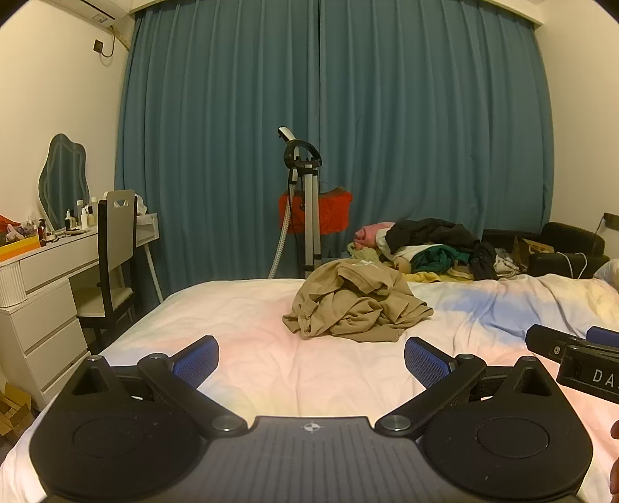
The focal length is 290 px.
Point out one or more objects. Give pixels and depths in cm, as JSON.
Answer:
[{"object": "crumpled tan shirt", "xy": [358, 303], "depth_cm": 52.8}]

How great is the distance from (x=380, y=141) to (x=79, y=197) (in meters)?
1.830

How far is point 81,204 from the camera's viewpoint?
124.4cm

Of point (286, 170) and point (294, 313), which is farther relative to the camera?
point (286, 170)

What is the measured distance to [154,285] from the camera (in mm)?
1696

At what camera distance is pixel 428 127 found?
1.477 m

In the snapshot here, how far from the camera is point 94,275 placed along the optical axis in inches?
43.78

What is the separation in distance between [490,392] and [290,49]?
189.9 cm

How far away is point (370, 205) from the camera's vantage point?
1621mm

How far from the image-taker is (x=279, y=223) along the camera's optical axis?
1654 mm

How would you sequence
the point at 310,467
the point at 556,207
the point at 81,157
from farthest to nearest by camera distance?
the point at 556,207
the point at 81,157
the point at 310,467

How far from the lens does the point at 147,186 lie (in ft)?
5.378

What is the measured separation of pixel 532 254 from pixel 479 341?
0.906 metres

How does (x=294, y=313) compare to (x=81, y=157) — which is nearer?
(x=294, y=313)

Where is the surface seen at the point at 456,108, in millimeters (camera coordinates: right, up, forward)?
(858, 961, 1408)

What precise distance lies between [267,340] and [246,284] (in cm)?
24.4

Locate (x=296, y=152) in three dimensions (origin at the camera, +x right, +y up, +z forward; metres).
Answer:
(-0.082, 0.464, 1.112)

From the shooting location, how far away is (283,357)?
451 millimetres
